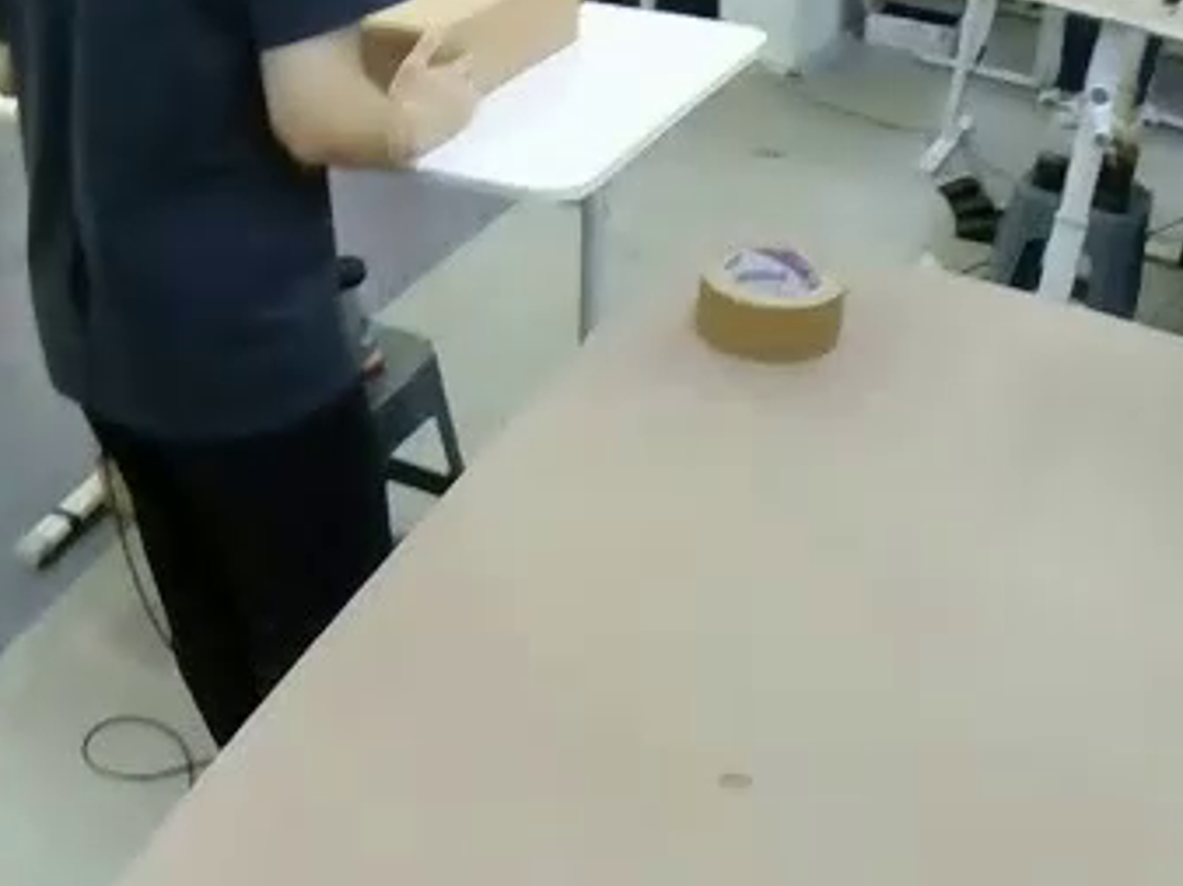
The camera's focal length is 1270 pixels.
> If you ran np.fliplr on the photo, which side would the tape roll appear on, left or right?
left
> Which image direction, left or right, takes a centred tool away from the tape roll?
left
